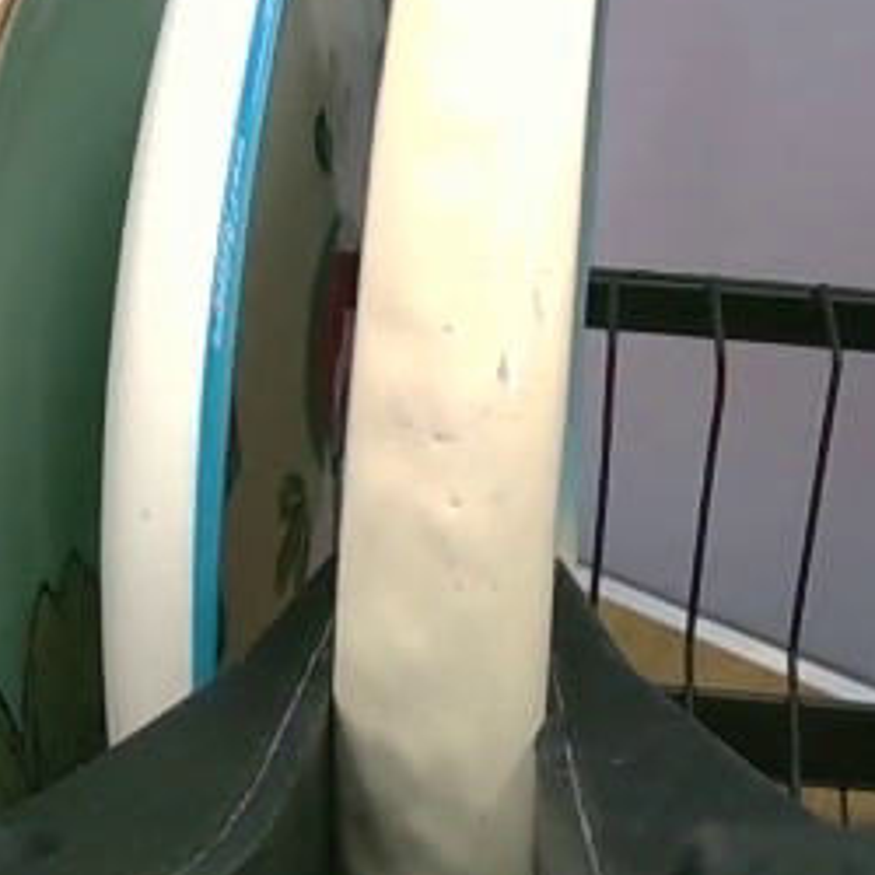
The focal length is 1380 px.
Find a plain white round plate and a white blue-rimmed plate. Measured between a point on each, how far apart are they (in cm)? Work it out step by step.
Plain white round plate: pixel (470, 288), depth ≈ 9.7 cm
White blue-rimmed plate: pixel (267, 61), depth ≈ 11.6 cm
Difference in the image plane ≈ 2.7 cm
Depth difference = 11.6 - 9.7 = 1.9 cm
Total distance = √(difference in the image plane² + depth difference²) = √(2.7² + 1.9²) = 3.3 cm
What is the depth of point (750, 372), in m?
0.519
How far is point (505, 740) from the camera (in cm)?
9.9
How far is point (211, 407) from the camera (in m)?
0.110
